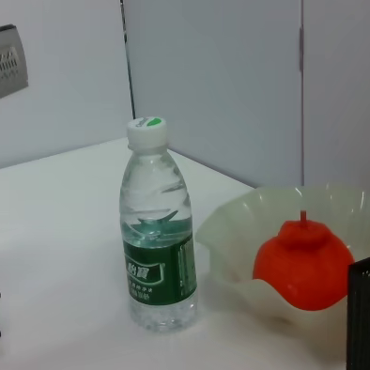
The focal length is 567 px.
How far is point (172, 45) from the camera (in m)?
0.845
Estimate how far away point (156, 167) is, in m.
0.446
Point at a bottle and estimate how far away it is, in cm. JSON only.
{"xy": [159, 239], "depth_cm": 45.2}
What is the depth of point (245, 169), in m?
0.764
